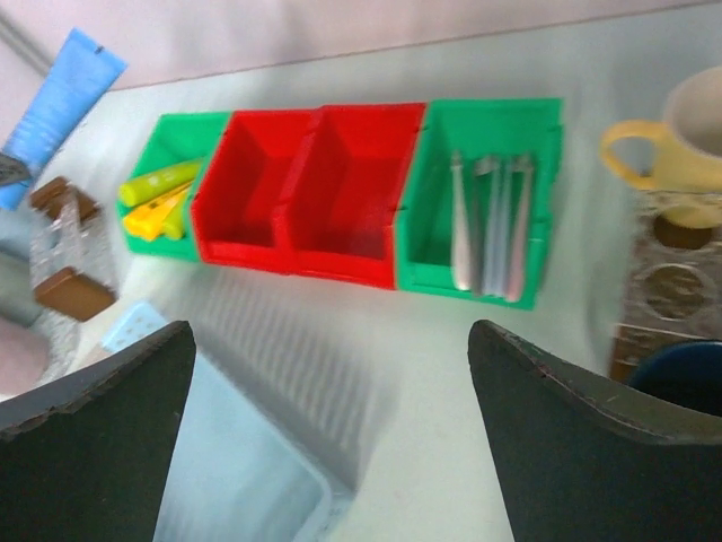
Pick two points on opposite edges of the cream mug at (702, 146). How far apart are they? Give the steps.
True size ~ 8.4 cm
Edges: (701, 192), (705, 70)
Size in the image = sqrt((705 - 701)**2 + (192 - 70)**2) = 122 px
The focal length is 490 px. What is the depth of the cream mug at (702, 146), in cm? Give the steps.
Depth = focal length * true size / size in the image = 490 * 8.4 / 122 = 33.7 cm
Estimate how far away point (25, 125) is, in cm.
36.5
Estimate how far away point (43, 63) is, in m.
0.855
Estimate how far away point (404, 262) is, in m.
0.432
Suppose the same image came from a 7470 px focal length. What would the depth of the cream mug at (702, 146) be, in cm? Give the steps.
Depth = focal length * true size / size in the image = 7470 * 8.4 / 122 = 514.3 cm
